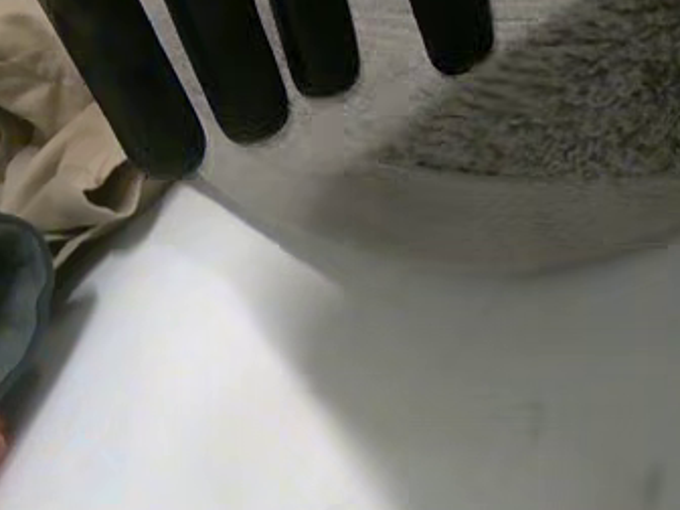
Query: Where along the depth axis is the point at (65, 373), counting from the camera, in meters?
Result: approx. 0.264 meters
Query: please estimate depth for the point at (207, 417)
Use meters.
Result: approx. 0.200 meters
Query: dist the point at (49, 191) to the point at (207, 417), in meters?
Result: approx. 0.154 meters
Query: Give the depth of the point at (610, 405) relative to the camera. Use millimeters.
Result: approx. 134 millimeters
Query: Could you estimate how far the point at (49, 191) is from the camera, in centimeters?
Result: approx. 31.5 centimeters
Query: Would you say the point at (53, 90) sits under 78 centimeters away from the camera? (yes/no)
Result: yes
